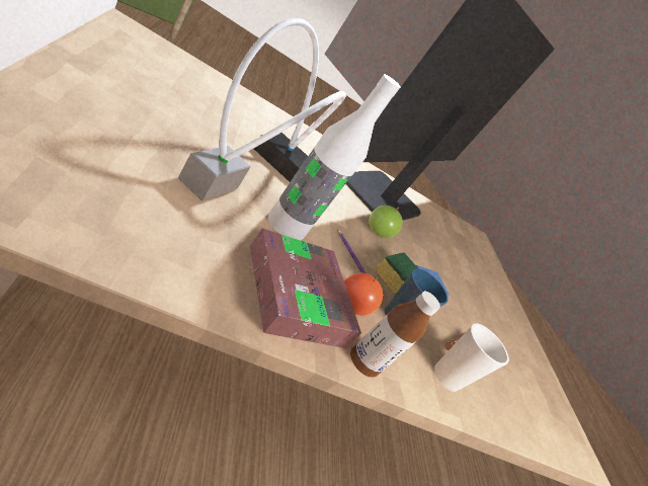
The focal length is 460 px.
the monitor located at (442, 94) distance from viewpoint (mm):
909
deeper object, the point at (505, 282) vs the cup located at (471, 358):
point at (505, 282)
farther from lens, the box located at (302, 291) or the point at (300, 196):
point at (300, 196)
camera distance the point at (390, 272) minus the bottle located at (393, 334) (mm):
245
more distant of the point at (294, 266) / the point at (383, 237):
point at (383, 237)
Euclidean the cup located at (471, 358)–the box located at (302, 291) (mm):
285
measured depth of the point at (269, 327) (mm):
598
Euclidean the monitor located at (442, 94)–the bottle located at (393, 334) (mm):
525
